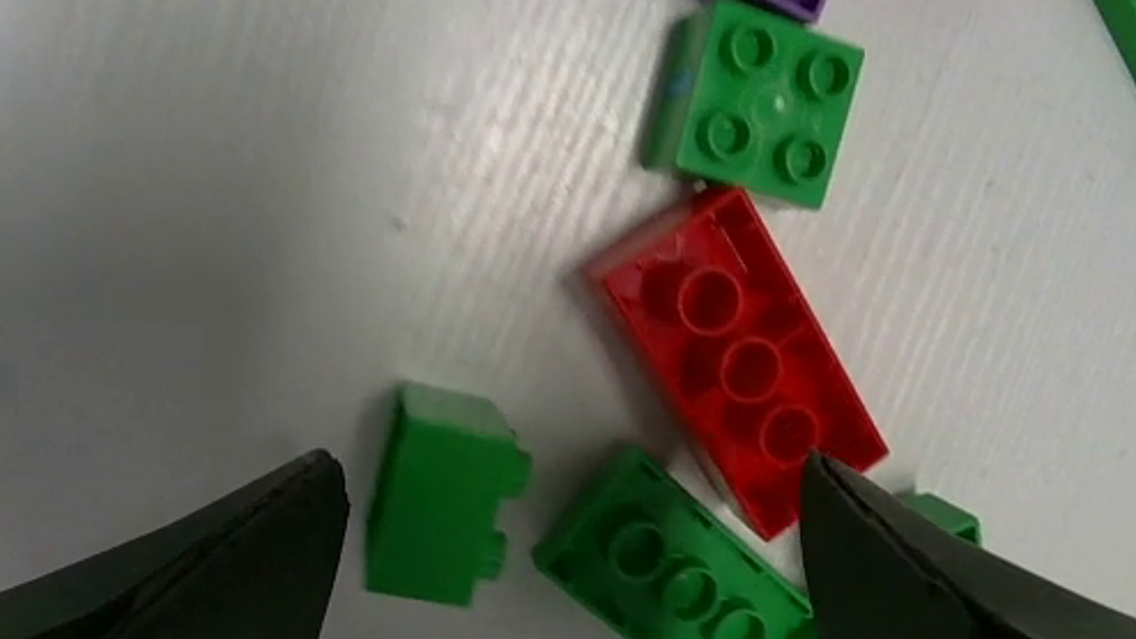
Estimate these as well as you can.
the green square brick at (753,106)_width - 3.7 cm
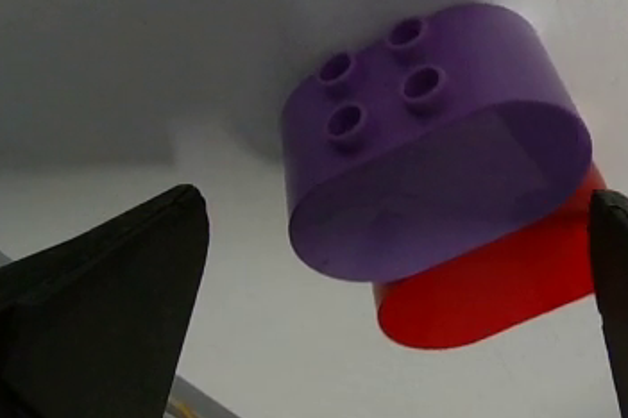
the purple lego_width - 5.6 cm
